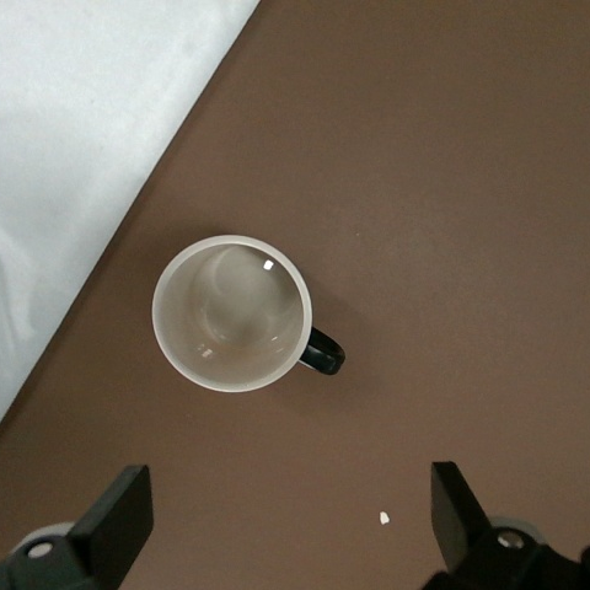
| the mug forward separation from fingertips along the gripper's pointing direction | 21 cm |
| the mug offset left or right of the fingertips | Left by 6 cm |
